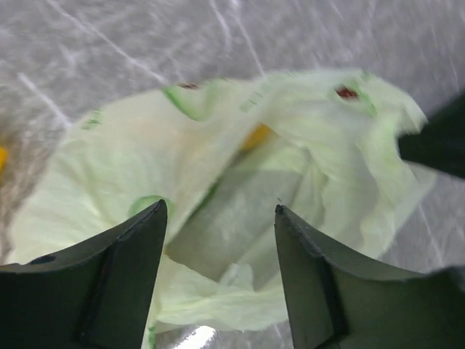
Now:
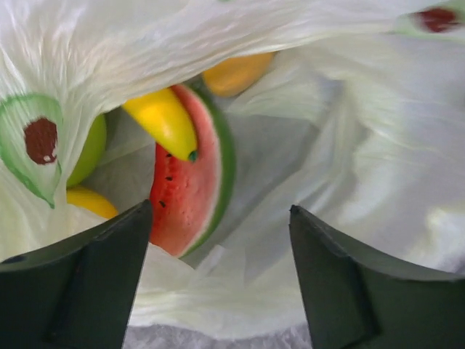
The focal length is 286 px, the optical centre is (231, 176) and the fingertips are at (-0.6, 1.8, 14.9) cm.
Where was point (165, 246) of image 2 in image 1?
[199, 270]
